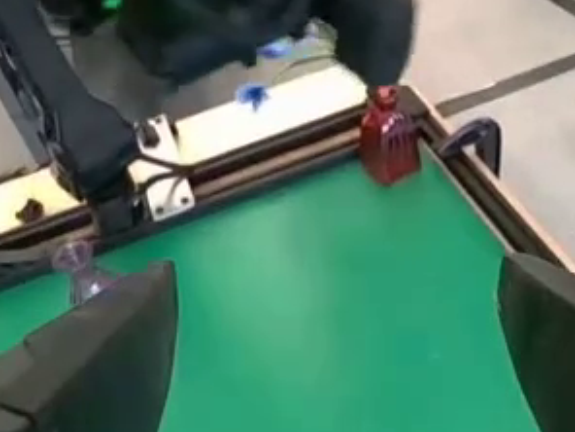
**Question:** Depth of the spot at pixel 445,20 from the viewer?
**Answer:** about 237.3 cm

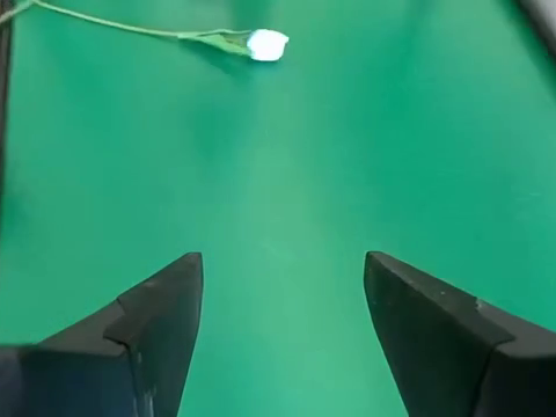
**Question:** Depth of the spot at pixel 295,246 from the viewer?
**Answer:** about 39.9 cm

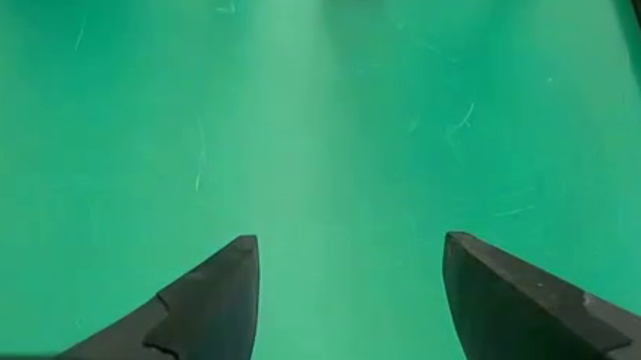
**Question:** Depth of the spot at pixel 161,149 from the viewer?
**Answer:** about 33.7 cm

